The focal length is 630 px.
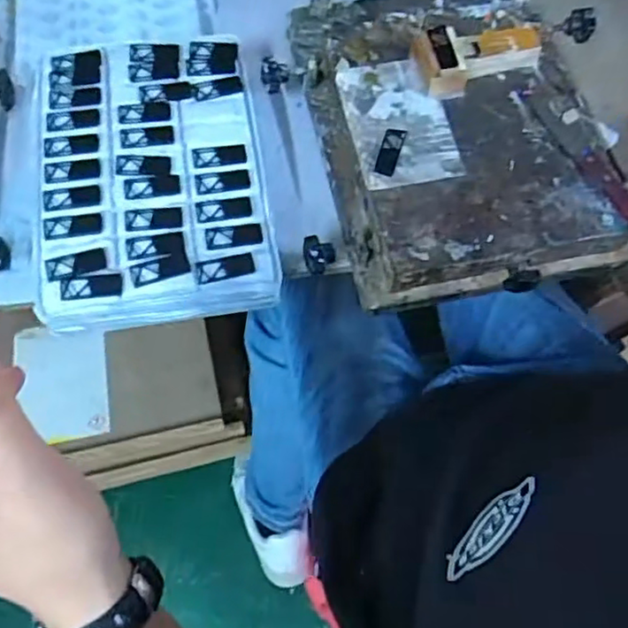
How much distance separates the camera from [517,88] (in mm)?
652

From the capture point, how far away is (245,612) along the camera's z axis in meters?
1.128

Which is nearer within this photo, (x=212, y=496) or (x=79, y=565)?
(x=79, y=565)

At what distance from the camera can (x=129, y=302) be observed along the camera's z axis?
22.22 inches

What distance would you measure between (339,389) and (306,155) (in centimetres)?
27.2

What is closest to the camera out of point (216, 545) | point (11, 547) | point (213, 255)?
point (11, 547)

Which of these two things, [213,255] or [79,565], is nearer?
[79,565]

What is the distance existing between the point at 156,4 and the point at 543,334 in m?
0.618

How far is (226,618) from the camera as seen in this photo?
1.117m

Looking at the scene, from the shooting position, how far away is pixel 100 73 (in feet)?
2.113

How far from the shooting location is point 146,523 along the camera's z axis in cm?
115.2

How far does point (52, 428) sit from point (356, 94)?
729 millimetres

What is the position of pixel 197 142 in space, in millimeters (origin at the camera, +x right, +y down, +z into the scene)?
(-117, -173, 620)

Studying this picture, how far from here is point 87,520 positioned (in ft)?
0.972

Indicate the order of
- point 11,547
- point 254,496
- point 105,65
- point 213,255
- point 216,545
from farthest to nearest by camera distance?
1. point 216,545
2. point 254,496
3. point 105,65
4. point 213,255
5. point 11,547

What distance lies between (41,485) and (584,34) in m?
0.735

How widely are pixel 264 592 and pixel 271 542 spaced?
20.9 centimetres

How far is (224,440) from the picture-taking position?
1072 millimetres

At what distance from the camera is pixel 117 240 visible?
0.572 m

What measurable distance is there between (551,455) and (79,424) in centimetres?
72.1

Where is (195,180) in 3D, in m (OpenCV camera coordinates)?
(-0.116, -0.130, 0.602)

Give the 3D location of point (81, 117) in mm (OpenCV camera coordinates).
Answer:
(-236, -200, 619)

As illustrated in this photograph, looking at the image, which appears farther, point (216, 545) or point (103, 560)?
point (216, 545)
